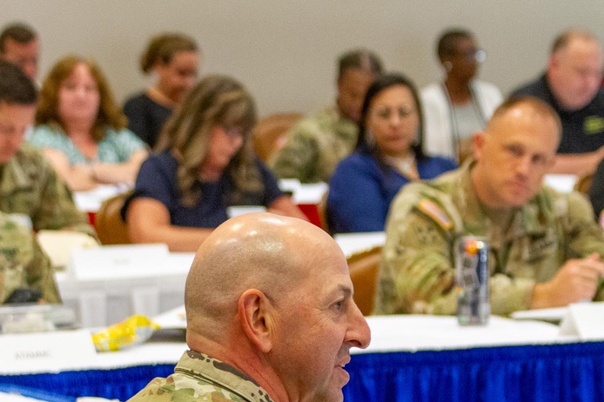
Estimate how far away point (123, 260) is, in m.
7.954
